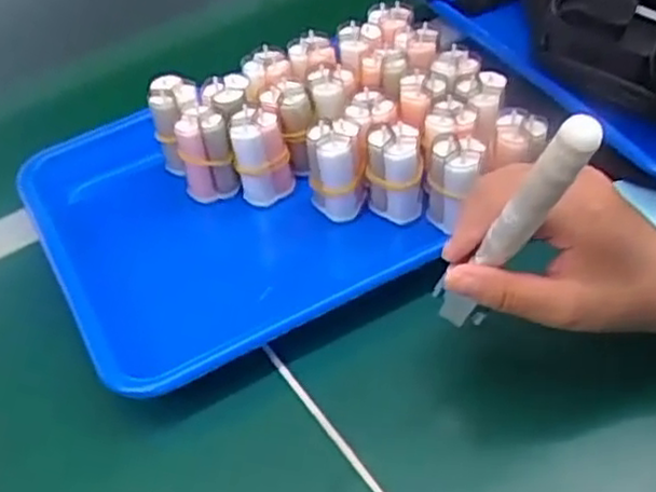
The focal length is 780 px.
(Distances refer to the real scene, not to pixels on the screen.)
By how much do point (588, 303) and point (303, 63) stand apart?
0.284m

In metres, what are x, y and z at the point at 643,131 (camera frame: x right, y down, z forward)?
(0.220, -0.080, 0.537)

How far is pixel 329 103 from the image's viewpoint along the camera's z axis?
0.539m

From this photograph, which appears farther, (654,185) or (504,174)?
(654,185)

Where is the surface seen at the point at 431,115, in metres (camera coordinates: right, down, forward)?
(0.067, -0.084, 0.506)

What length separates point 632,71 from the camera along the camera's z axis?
0.555 metres

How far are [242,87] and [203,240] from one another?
0.111 metres

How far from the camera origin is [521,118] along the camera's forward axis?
1.617ft

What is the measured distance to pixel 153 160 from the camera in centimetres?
59.0

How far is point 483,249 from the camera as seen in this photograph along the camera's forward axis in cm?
37.9

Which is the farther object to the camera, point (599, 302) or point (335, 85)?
point (335, 85)

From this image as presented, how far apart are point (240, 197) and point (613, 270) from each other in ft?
0.909

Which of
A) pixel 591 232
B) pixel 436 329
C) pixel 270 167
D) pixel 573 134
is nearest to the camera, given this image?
pixel 573 134

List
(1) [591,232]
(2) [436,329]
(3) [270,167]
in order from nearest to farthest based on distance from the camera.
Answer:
1. (1) [591,232]
2. (2) [436,329]
3. (3) [270,167]

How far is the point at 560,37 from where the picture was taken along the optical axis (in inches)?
22.52

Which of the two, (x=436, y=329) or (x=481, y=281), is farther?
(x=436, y=329)

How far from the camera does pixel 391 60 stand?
0.553m

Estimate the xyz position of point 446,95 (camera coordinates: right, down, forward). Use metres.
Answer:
(0.078, -0.099, 0.514)

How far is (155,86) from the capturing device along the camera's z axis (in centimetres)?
55.7

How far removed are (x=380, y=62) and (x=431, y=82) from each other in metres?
0.046

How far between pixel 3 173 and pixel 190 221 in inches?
50.05

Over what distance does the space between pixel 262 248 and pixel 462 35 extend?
0.880 feet

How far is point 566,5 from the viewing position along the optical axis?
0.580 metres
